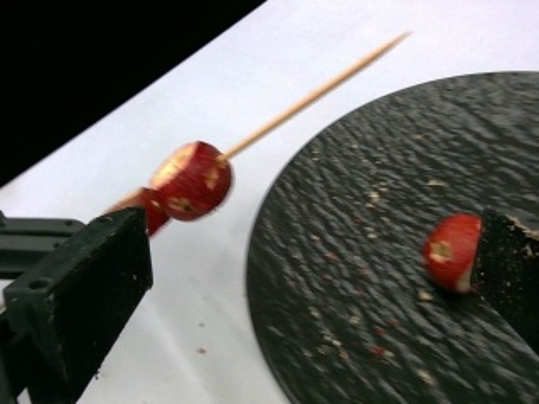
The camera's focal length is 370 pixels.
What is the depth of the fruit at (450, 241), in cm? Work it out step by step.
True size ≈ 2.8 cm
Edge pixels: (442, 286), (456, 215)
Size in pixels = sqrt((456 - 442)^2 + (286 - 215)^2) = 72 px
Distance = focal length * true size / size in pixels = 370 * 2.8 / 72 = 14.4 cm
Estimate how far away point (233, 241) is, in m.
0.229
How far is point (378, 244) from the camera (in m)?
0.178
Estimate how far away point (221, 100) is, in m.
0.363
